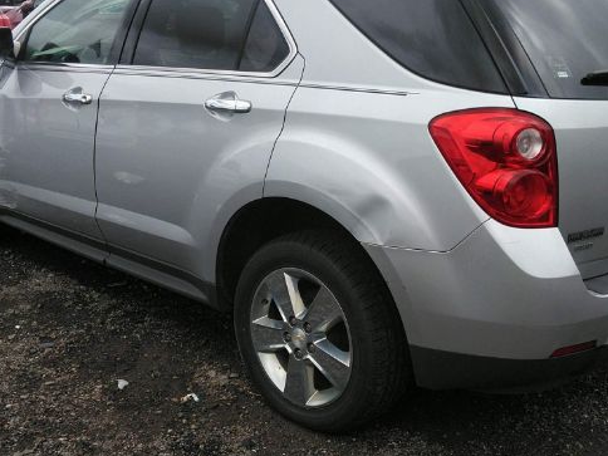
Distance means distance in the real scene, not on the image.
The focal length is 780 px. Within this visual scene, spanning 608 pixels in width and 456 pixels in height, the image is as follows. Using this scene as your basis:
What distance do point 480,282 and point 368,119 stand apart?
62 centimetres

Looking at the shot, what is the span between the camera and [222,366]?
11.2 ft

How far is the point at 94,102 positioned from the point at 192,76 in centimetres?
63

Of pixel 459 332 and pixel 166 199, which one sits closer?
pixel 459 332

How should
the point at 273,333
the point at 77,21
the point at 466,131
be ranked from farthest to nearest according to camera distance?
the point at 77,21 → the point at 273,333 → the point at 466,131

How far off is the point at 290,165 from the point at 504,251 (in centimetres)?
79

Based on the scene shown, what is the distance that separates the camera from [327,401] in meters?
2.78

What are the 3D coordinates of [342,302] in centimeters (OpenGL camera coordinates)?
(13, -25, -258)

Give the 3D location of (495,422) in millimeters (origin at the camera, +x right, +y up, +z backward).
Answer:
(743, -754, -2995)

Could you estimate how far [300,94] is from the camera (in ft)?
8.75

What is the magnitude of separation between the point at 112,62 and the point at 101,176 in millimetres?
511

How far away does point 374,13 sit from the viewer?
2586 millimetres

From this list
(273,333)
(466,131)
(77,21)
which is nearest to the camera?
(466,131)

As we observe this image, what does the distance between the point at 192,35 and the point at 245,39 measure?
1.07ft

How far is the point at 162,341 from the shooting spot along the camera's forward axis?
3.66m

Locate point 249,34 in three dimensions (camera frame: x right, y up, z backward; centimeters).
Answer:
(-21, 73, -294)

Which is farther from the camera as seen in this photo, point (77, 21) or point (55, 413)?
point (77, 21)

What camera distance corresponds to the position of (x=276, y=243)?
9.13ft

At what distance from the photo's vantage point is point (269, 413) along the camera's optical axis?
3.04 metres

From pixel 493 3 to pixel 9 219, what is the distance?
2963 mm

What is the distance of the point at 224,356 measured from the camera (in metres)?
3.52

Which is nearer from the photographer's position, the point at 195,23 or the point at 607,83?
the point at 607,83

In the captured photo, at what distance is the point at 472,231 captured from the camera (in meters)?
2.25
